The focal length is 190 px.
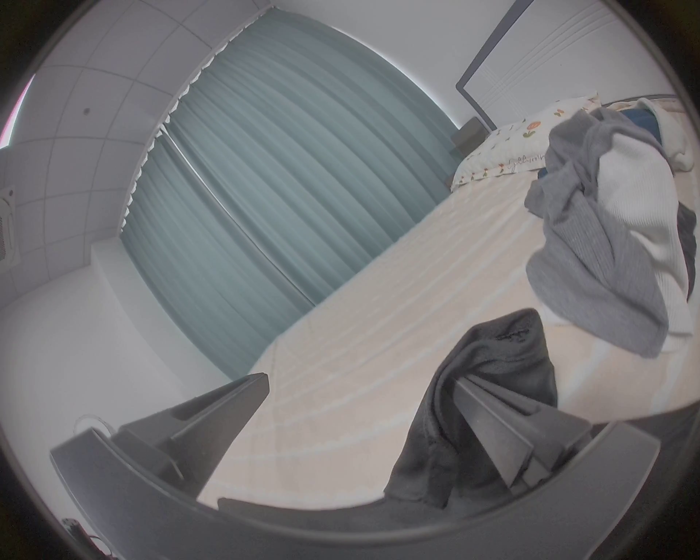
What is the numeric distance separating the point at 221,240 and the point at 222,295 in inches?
20.52

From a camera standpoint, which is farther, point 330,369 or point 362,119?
point 362,119

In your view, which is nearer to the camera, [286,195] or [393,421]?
[393,421]

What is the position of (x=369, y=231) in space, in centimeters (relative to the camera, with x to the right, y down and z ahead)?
(14.4, -34.0, 130.1)

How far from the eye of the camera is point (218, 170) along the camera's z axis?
122.1 centimetres

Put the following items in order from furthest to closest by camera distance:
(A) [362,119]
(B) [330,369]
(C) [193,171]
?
(C) [193,171] > (A) [362,119] > (B) [330,369]

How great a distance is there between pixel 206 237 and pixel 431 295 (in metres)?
1.823

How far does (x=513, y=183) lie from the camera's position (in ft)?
1.278

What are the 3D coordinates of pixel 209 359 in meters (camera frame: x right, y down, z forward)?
(-1.709, 0.961, 1.876)

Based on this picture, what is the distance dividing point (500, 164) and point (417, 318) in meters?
0.634

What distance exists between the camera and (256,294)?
1537mm

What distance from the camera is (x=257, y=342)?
1712 millimetres

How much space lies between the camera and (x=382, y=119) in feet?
3.446

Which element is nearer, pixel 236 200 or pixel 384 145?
pixel 384 145

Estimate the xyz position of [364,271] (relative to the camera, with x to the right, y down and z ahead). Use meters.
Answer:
(0.082, -0.049, 1.005)

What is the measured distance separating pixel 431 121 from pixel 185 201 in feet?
7.037

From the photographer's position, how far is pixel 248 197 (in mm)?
1283

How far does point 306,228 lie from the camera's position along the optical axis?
52.44 inches

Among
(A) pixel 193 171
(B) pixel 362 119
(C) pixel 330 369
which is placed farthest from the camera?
(A) pixel 193 171

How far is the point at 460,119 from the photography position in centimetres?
90.3

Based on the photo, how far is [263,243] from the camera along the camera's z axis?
4.561 ft

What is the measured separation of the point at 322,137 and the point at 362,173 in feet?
1.279

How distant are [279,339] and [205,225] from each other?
3.899ft
